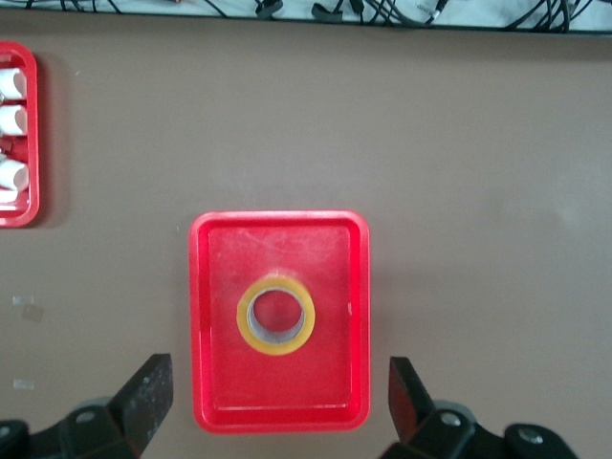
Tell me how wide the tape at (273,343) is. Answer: Somewhere near 11.2 centimeters.
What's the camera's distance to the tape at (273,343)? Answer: That's 53.3 centimeters.
